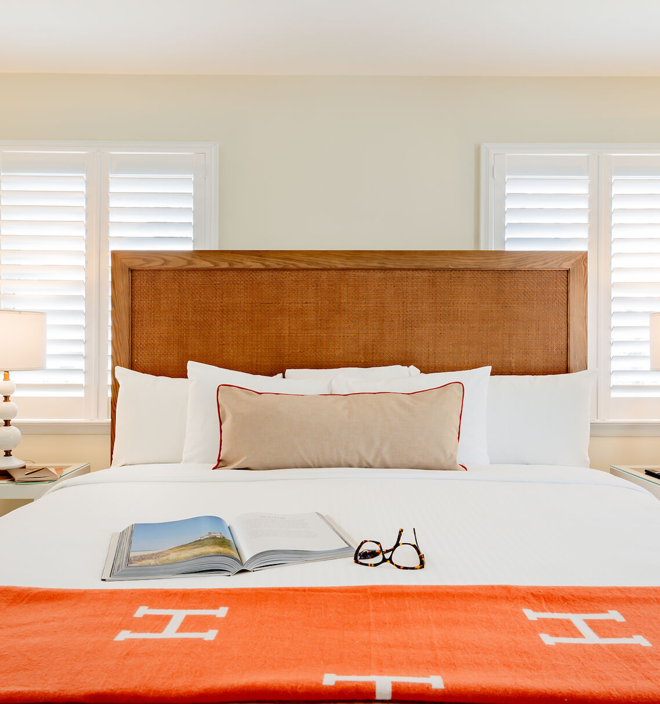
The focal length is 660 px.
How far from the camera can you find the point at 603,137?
10.2 feet

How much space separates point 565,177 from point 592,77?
0.49m

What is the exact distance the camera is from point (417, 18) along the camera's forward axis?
8.64ft

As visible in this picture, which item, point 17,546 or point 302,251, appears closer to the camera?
point 17,546

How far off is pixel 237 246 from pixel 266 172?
375mm

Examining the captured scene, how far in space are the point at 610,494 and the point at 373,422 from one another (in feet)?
2.61

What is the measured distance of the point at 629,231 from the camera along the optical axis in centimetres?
308

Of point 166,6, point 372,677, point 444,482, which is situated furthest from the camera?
point 166,6

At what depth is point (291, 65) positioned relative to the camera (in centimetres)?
309

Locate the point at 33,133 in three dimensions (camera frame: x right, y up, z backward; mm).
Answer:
(-1375, 1014, -3213)

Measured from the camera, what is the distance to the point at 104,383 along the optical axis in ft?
10.4

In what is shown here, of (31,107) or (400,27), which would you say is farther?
(31,107)

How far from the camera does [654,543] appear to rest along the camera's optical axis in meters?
1.41

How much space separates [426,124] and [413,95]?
0.15 metres

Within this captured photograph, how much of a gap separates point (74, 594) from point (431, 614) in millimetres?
593

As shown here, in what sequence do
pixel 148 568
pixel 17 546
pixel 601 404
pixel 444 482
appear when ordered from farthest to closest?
1. pixel 601 404
2. pixel 444 482
3. pixel 17 546
4. pixel 148 568

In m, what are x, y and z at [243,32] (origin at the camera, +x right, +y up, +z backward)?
(-0.35, 1.31, -2.80)

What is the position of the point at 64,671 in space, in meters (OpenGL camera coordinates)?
(-0.33, -0.40, -0.84)

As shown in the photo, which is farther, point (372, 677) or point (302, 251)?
point (302, 251)

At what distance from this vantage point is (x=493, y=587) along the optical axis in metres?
1.11

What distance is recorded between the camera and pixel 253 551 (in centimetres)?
133

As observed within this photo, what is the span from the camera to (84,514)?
5.82ft

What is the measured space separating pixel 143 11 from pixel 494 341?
1948 millimetres
